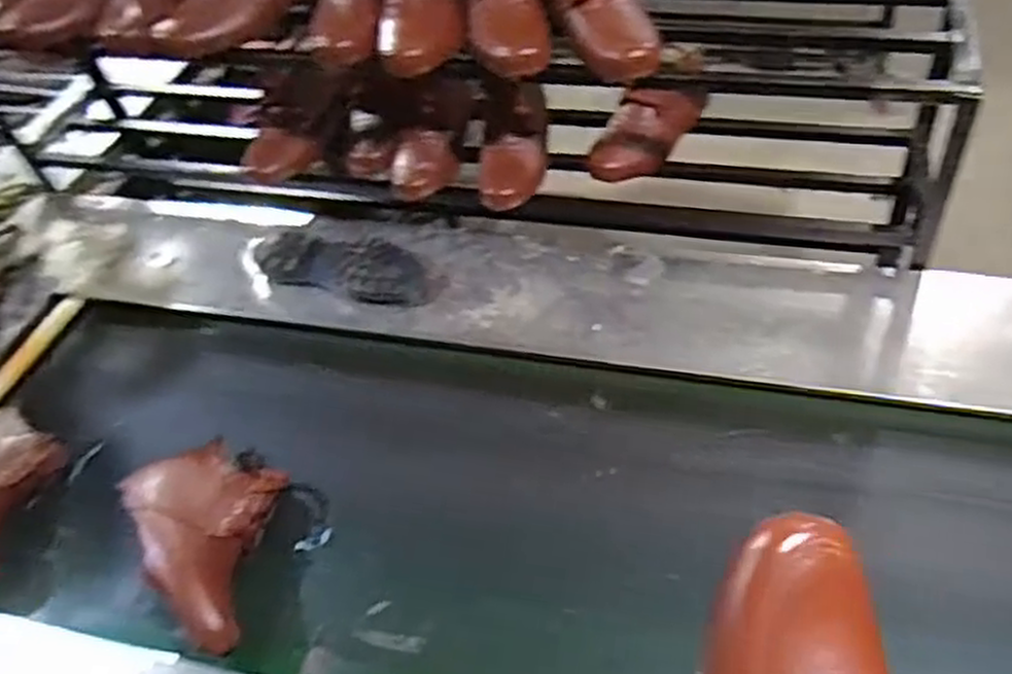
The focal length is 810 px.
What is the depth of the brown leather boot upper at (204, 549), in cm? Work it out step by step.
Opposite edges: (215, 440), (215, 657)
Real size ≈ 25.5 cm
Apparent size = 657 - 440 = 217 px
Distance from the camera = focal length · real size / apparent size = 810 · 25.5 / 217 = 95.2 cm
